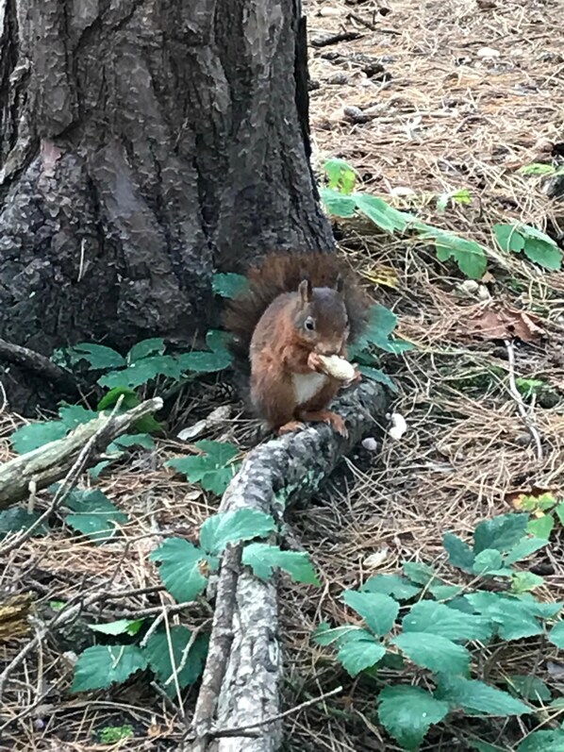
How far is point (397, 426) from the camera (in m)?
2.59
